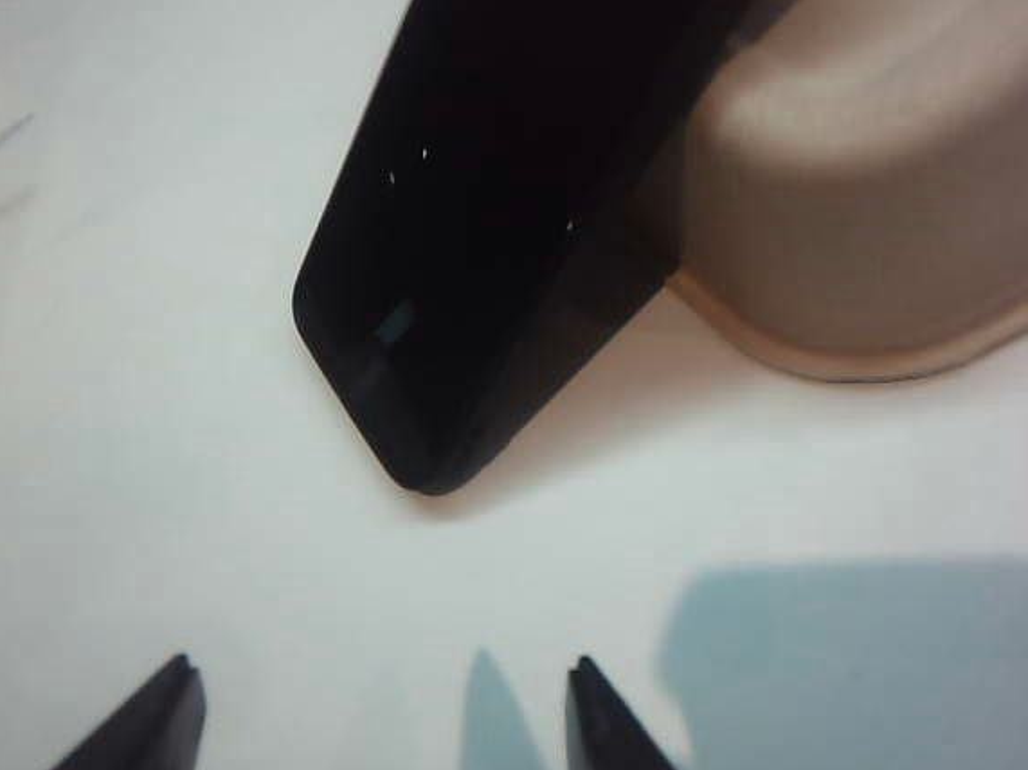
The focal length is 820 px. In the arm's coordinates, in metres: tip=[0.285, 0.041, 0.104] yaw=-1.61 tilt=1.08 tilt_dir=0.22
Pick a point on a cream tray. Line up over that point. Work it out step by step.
Cream tray: pixel (883, 209)
Spot straight below the gripper: (603, 731)
Offset right in the picture ≈ 0.066 m
Offset up in the picture ≈ 0.078 m
Picture right, in the arm's axes = (cos(yaw), sin(yaw)) = (cos(-1.61), sin(-1.61)) = (-0.039, -0.999)
Picture up, in the arm's axes = (-sin(yaw), cos(yaw)) = (0.999, -0.039)
Move = offset right × picture right + offset up × picture up = 0.066 × (-0.039, -0.999) + 0.078 × (0.999, -0.039) = (0.075, -0.069) m
Target = tip + move = (0.285, 0.041) + (0.075, -0.069) = (0.360, -0.028) m
Length of the move = √(0.075² + (-0.069)²) = 0.102 m
Lined up to begin with (within 0.02 m)? 0.102 ≥ 0.02, so no
